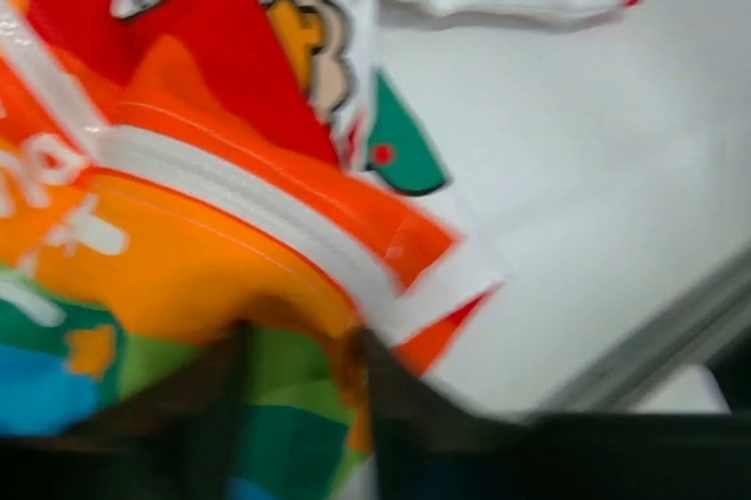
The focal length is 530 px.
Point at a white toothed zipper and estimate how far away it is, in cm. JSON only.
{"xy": [72, 120], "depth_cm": 19.6}
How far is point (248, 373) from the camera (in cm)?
14.6
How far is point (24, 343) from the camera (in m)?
0.173
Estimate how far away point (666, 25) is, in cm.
35.4
